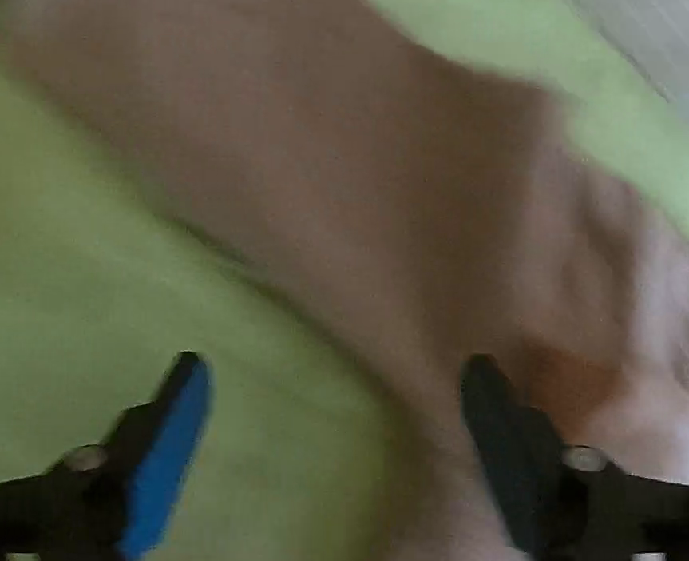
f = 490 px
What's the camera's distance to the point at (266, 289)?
6.5 inches.
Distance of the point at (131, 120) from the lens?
6.2 inches.
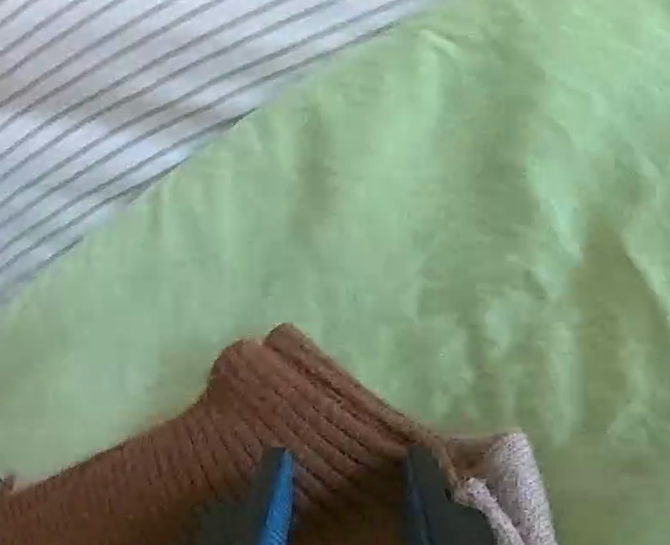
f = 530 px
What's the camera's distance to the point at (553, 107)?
6.6 inches.
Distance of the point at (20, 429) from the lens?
8.9 inches.
